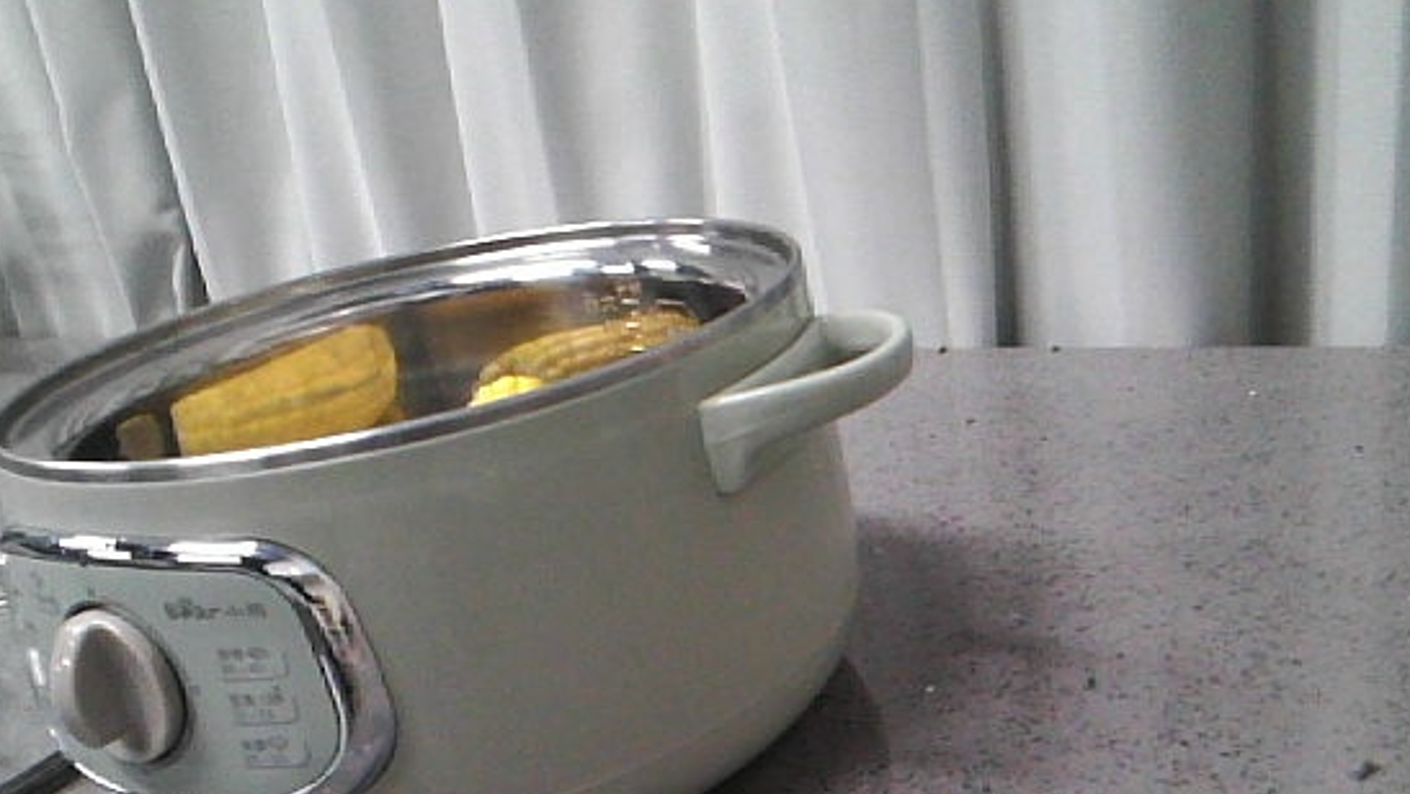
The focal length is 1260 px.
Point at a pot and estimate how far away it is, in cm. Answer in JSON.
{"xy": [442, 638], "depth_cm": 29.6}
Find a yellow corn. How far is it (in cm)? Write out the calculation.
Position in the image: (333, 385)
Opposite edges: (176, 437), (396, 363)
Span in the image = √((396 − 176)² + (437 − 363)²) = 232 px
Actual span ≈ 8.7 cm
Depth = focal length × actual span ÷ span in the image = 1260 × 8.7 ÷ 232 = 47.2 cm
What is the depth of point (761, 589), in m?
0.337
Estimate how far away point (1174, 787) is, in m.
0.342
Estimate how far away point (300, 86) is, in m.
0.889
